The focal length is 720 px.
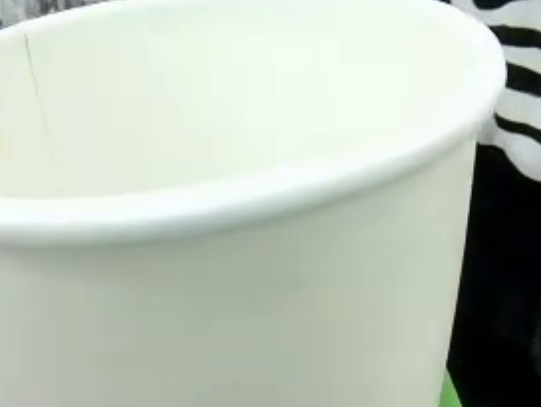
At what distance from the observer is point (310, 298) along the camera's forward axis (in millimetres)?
70

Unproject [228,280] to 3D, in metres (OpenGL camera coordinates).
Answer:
(-0.004, -0.007, -0.066)

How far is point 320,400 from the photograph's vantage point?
0.257 ft

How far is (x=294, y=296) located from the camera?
6.9 cm

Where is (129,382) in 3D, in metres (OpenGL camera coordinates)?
(-0.014, -0.018, -0.071)

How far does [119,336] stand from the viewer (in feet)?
0.223

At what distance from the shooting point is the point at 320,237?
67 millimetres

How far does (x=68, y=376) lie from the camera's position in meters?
0.072

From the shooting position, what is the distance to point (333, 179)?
0.064 metres

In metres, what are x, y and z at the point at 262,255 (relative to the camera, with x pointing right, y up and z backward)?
(-0.001, -0.005, -0.065)

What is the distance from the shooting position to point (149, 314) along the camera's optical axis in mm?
67

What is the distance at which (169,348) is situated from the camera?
6.9 cm
